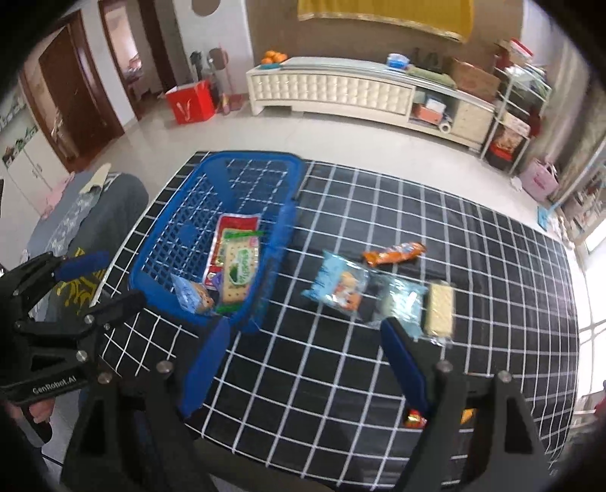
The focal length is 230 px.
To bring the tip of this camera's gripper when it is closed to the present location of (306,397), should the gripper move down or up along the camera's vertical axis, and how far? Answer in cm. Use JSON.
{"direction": "down", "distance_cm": 14.0}

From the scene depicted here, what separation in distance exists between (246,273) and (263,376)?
0.141m

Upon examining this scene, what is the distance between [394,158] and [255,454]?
131.4 cm

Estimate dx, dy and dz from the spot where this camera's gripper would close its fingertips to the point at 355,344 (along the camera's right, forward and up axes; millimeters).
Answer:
(67, 159, -80)

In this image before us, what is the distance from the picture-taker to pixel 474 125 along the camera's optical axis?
3.268ft

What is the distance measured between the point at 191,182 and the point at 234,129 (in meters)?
1.366

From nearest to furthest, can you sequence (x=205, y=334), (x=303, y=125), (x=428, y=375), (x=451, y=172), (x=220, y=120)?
(x=428, y=375) → (x=205, y=334) → (x=451, y=172) → (x=303, y=125) → (x=220, y=120)

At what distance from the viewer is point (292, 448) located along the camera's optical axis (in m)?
0.219

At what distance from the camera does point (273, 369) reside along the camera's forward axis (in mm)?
277

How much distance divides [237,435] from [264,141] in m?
1.388

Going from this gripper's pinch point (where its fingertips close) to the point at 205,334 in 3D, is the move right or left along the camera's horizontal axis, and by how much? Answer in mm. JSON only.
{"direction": "left", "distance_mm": 44}

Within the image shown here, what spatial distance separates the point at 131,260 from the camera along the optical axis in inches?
14.79

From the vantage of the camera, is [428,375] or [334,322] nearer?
[428,375]

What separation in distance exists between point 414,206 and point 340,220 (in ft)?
0.502

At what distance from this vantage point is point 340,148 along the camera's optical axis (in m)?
1.168

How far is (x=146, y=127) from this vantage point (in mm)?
1718

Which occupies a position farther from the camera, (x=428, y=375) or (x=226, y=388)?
(x=226, y=388)

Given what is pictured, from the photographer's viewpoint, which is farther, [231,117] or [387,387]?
[231,117]

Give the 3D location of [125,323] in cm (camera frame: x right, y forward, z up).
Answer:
(-31.6, 31.0, -11.6)

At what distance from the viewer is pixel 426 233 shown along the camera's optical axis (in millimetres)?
369

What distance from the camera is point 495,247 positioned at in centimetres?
34.6

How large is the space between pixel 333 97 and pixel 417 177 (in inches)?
29.28

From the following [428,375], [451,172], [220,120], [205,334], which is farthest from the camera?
[220,120]

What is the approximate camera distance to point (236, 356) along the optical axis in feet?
0.938

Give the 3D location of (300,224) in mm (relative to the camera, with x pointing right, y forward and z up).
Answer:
(-7, 391, 56)

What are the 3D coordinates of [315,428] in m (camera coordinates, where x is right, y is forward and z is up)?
(0.014, 0.233, -0.214)

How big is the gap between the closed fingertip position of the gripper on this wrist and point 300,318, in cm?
18.8
